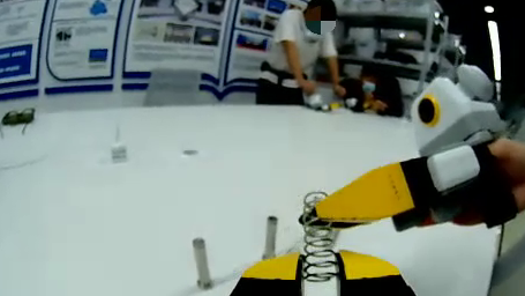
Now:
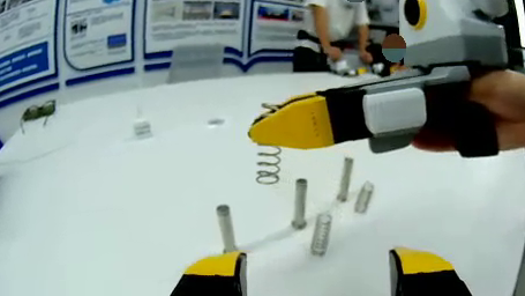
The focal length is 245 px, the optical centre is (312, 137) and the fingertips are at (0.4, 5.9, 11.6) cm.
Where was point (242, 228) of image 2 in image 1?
[216, 261]
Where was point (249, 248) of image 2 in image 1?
[225, 279]
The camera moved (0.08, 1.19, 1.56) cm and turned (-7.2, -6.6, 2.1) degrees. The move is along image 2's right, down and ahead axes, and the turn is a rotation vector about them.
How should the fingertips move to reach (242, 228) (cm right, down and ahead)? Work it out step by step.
In image 1: (216, 261)
Lens distortion: too large to triangulate
Depth ≈ 24.4 cm
Right of the camera ≈ -7.6 cm
Down from the camera ≈ 9.7 cm
Offset = (right, down, depth) - fingertips = (-7.6, 9.7, 24.4) - (0.4, 5.9, 11.6) = (-8.0, 3.8, 12.8) cm
If I closed now, would that point be between the fingertips? no
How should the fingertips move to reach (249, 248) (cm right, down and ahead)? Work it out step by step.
In image 1: (225, 279)
Lens distortion: too large to triangulate
Depth ≈ 21.9 cm
Right of the camera ≈ -6.2 cm
Down from the camera ≈ 10.9 cm
Offset = (right, down, depth) - fingertips = (-6.2, 10.9, 21.9) - (0.4, 5.9, 11.6) = (-6.6, 5.0, 10.3) cm
If I closed now, would that point be between the fingertips? no
